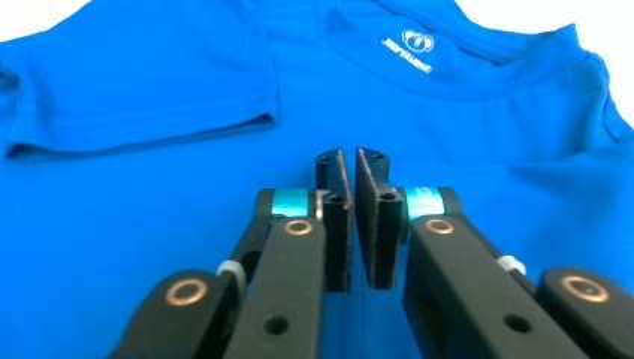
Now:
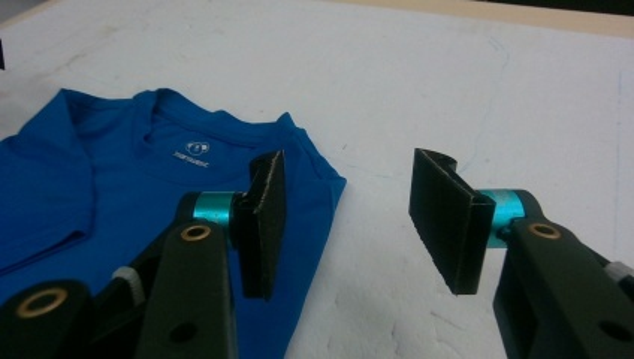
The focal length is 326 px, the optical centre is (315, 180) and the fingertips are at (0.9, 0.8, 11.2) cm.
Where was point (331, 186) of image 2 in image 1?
[626, 149]
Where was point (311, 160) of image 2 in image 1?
[605, 104]
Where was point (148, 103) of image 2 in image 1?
out of view
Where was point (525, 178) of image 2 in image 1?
out of view
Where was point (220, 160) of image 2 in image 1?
[448, 68]
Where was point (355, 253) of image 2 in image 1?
out of view
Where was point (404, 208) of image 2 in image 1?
out of view
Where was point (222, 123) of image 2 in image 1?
[448, 15]
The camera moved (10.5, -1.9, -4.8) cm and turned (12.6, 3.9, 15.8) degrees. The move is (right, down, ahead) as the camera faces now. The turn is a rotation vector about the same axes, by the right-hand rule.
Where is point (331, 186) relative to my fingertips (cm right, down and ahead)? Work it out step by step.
Same point in image 1: (626, 149)
Lens distortion: small
With the camera's turn undone = (626, 149) rotated by (-12.6, -3.9, -15.8) degrees = (571, 145)
Shift in x = 571 − 331 = 240 px
Pixels from centre = 571 − 315 = 256 px
Depth = (focal length × move right − pixels from centre × move ahead) ÷ shift = (326 × 10.5 − 256 × (-4.8)) ÷ 240 = (3423 − (-1228.8)) ÷ 240 = 4651.8 ÷ 240 = 19.4 cm
Right of the camera = (x − centre x) × depth ÷ focal length = (331 − 315) × 19.4 ÷ 326 = 1.0 cm
Down from the camera = (y − centre y) × depth ÷ focal length = (186 − 180) × 19.4 ÷ 326 = 0.4 cm
Offset = (right, down, depth) − fingertips = (1.0, 0.4, 19.4) − (0.9, 0.8, 11.2) = (0.1, -0.4, 8.2) cm
Between the fingers? no
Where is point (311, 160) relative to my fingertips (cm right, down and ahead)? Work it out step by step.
Same point in image 1: (605, 104)
Lens distortion: small
With the camera's turn undone = (605, 104) rotated by (-12.6, -3.9, -15.8) degrees = (537, 113)
Shift in x = 537 − 311 = 226 px
Pixels from centre = 537 − 315 = 222 px
Depth = (focal length × move right − pixels from centre × move ahead) ÷ shift = (326 × 10.5 − 222 × (-4.8)) ÷ 226 = (3423 − (-1065.6)) ÷ 226 = 4488.6 ÷ 226 = 19.9 cm
Right of the camera = (x − centre x) × depth ÷ focal length = (311 − 315) × 19.9 ÷ 326 = -0.2 cm
Down from the camera = (y − centre y) × depth ÷ focal length = (160 − 180) × 19.9 ÷ 326 = -1.2 cm
Offset = (right, down, depth) − fingertips = (-0.2, -1.2, 19.9) − (0.9, 0.8, 11.2) = (-1.1, -2.0, 8.7) cm
Between the fingers? no
